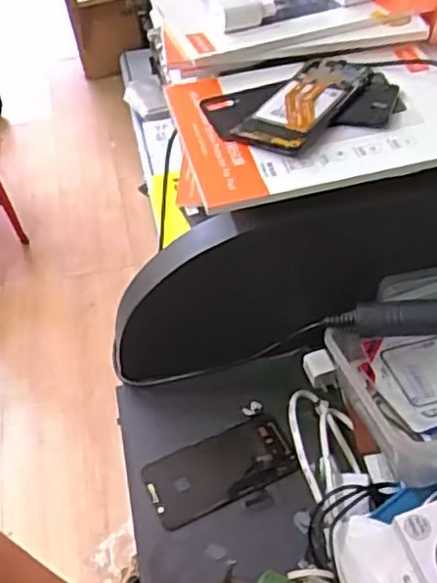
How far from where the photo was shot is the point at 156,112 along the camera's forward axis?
2066 mm

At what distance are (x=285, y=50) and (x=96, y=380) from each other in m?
1.129

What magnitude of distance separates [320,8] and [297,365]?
377mm

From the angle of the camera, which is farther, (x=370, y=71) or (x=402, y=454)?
(x=370, y=71)

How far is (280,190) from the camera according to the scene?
0.592m

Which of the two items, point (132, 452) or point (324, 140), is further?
point (132, 452)

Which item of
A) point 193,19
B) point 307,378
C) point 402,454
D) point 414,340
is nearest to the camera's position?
point 402,454

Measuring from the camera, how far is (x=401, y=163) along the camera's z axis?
602 mm

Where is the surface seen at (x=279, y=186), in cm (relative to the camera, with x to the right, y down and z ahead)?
(5.1, -8.9, 59.3)

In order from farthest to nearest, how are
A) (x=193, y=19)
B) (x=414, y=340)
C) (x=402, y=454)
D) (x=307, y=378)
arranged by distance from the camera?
1. (x=193, y=19)
2. (x=307, y=378)
3. (x=414, y=340)
4. (x=402, y=454)

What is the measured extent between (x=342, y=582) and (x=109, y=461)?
106.8 cm

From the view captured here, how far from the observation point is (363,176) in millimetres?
602

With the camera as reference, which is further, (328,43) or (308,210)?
(328,43)

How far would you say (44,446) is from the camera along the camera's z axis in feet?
5.249

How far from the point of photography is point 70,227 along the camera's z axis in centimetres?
206.7

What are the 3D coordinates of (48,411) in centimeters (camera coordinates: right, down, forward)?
(-40.6, 28.6, 164.2)

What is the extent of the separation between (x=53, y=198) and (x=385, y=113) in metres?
1.662

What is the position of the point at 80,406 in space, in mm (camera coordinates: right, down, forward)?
(-329, 274, 1643)

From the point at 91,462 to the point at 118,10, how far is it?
1.383 meters

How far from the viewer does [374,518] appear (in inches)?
23.02

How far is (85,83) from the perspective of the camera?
2.410 m

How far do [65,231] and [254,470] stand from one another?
153.8 cm

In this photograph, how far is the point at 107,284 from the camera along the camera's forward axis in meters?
1.865
